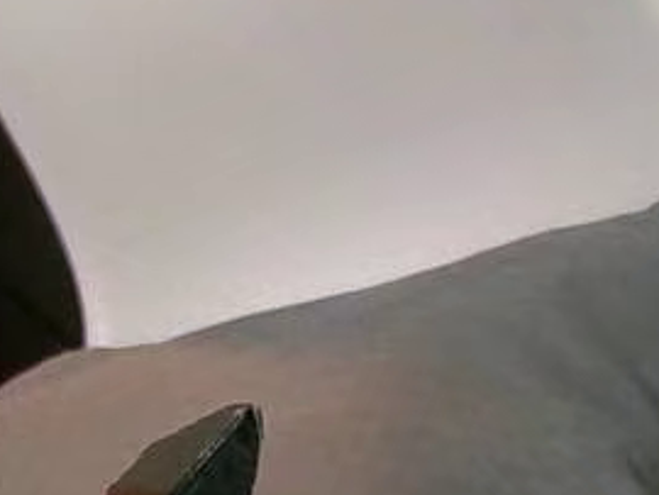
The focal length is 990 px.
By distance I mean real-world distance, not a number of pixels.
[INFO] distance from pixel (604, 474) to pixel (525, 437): 3 cm
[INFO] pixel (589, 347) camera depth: 37 cm
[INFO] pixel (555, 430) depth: 34 cm
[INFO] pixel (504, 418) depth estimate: 34 cm
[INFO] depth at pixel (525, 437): 34 cm
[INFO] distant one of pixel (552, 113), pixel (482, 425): Pixel (552, 113)
